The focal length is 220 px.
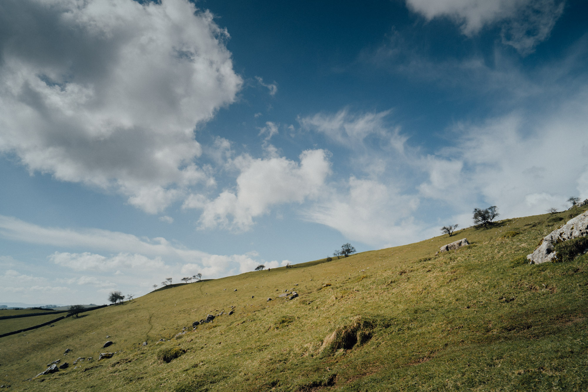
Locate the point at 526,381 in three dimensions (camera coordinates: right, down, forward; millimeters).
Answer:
(11824, 9449, 11195)

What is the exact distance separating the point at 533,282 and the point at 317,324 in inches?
912

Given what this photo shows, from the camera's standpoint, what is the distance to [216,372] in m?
24.4

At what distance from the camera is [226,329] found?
39938mm

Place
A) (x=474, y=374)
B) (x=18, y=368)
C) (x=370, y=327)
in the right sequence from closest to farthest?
(x=474, y=374) → (x=370, y=327) → (x=18, y=368)

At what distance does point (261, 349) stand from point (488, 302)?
2504 centimetres

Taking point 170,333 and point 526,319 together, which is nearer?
point 526,319

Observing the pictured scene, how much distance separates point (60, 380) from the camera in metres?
36.5

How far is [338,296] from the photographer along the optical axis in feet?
122

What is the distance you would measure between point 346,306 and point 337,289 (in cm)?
1017

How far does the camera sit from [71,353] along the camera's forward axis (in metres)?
52.0

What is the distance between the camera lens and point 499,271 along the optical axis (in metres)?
25.7

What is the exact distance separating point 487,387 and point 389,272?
3149cm

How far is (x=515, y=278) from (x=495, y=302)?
5.00 metres

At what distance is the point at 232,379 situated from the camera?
73.2 ft

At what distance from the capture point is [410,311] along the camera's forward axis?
23953 millimetres

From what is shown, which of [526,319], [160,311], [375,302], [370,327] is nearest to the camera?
[526,319]

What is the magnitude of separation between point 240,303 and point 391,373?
50.5 m

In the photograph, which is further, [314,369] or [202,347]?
[202,347]

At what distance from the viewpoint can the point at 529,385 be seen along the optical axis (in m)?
11.0

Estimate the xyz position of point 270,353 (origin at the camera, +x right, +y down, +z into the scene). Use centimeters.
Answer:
(-267, 1799, 2517)

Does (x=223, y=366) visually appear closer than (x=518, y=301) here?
No

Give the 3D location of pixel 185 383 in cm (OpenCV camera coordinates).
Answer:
(-1139, 1976, 2323)
